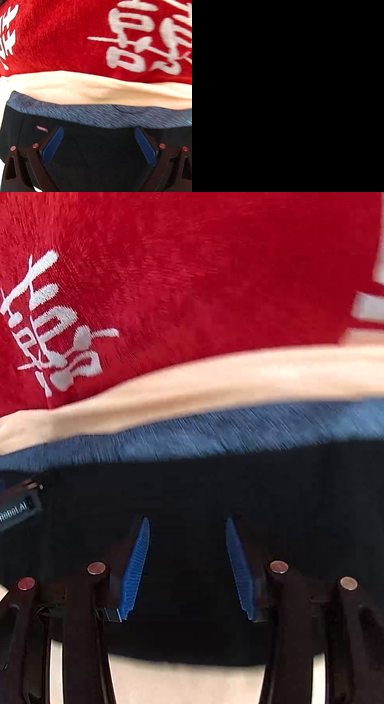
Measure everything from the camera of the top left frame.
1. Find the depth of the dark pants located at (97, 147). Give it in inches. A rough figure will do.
5 in.
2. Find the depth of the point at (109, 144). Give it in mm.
129 mm.
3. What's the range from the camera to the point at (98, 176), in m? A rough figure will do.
0.11 m.
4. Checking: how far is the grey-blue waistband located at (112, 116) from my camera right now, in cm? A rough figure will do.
14 cm.
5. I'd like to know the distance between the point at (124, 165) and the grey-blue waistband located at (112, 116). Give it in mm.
88 mm.
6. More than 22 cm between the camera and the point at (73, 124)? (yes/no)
No.
